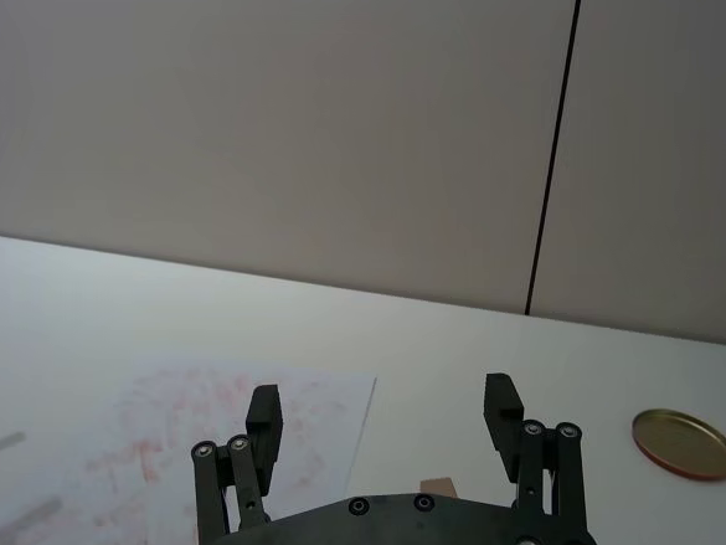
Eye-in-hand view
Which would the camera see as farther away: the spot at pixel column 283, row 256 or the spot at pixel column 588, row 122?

The farther one is the spot at pixel column 283, row 256.

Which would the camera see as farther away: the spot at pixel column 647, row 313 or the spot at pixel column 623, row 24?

The farther one is the spot at pixel column 647, row 313.

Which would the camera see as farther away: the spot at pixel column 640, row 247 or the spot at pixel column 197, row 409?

The farther one is the spot at pixel column 640, row 247.

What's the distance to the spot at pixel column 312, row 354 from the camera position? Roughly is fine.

It's 45 cm away.

